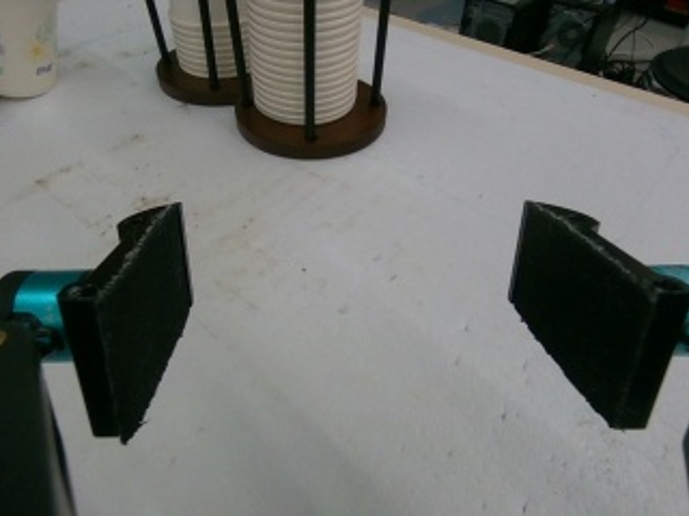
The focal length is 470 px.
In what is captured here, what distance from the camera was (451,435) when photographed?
18.0cm

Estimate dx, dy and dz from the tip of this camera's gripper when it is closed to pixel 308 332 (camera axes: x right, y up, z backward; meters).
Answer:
(-0.017, -0.027, -0.097)

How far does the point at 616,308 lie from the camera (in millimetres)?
81

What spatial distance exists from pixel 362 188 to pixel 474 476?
0.558 feet

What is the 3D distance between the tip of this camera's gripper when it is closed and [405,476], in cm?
9.3

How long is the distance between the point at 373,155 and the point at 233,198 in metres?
0.098

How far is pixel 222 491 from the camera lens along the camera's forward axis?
16.1 cm

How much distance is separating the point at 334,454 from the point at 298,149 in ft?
0.629

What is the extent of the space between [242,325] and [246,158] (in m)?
0.134

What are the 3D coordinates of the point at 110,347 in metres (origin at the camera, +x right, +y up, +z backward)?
(-0.036, -0.014, -0.070)

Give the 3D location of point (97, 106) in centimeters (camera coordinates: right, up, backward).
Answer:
(-18.8, 11.6, -34.3)

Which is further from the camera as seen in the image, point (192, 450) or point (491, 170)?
point (491, 170)

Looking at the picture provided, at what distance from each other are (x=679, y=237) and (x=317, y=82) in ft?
0.731

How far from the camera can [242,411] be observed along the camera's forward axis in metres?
0.181

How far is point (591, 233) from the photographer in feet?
0.303

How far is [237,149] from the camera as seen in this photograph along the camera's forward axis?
1.011ft

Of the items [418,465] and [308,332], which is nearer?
[418,465]

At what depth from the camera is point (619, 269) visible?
0.081 metres

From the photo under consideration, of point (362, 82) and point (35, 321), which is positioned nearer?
point (35, 321)

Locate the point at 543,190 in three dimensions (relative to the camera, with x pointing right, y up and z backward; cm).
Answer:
(12.0, 4.1, -29.0)

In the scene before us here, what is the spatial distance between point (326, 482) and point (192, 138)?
0.795ft

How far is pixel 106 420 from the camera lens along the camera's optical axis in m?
0.073

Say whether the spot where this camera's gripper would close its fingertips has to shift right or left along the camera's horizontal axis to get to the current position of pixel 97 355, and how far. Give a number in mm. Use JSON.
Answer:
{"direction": "left", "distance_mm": 39}

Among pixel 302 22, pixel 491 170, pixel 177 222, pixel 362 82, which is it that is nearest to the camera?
pixel 177 222

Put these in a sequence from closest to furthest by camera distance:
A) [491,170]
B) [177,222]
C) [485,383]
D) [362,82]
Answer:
[177,222]
[485,383]
[491,170]
[362,82]

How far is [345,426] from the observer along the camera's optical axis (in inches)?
7.08

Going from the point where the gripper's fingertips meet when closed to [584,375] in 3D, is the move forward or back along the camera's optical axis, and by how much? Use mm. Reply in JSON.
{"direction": "back", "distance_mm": 22}
